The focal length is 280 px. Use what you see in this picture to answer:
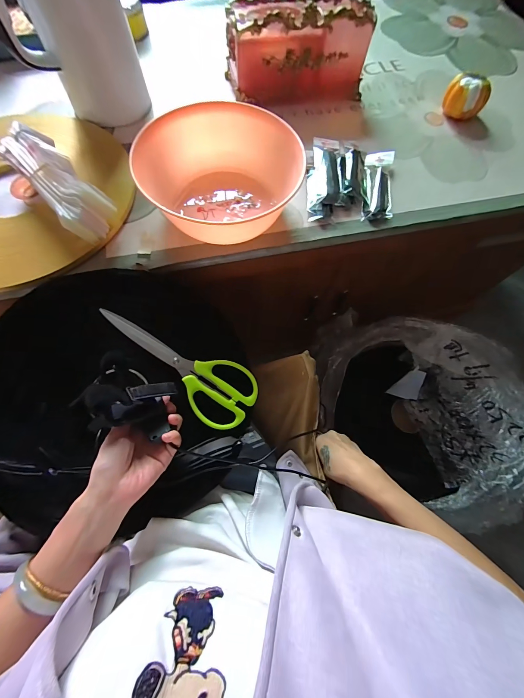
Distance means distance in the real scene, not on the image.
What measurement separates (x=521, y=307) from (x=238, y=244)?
52.64 inches

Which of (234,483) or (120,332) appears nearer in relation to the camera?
(120,332)

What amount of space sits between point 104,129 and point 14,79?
0.256 meters

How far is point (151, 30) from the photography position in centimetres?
65.9

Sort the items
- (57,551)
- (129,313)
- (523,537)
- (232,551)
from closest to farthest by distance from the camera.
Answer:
(57,551) → (232,551) → (129,313) → (523,537)

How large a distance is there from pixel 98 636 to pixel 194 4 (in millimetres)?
1221

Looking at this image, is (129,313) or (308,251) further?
(308,251)

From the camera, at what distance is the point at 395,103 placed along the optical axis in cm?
60.0

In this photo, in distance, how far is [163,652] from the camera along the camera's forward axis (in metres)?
0.193

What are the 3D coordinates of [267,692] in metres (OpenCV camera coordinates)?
(0.003, 0.195, 0.157)

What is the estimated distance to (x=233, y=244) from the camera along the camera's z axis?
448 millimetres

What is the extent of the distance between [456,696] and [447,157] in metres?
0.717

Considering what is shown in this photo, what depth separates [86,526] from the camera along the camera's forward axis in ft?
0.858

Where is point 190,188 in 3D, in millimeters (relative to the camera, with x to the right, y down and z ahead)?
(-121, -273, 469)

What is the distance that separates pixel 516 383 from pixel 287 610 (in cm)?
67.7

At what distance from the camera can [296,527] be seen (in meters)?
0.258

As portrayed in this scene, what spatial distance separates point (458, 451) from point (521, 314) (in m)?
0.949

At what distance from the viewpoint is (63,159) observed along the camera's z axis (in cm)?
45.1

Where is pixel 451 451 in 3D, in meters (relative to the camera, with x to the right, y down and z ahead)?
(0.417, 0.225, 0.608)

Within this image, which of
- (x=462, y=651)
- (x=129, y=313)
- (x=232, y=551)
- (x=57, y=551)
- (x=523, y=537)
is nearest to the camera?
(x=462, y=651)

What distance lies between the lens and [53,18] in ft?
1.353

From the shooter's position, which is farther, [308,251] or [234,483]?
[308,251]

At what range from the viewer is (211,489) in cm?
39.0
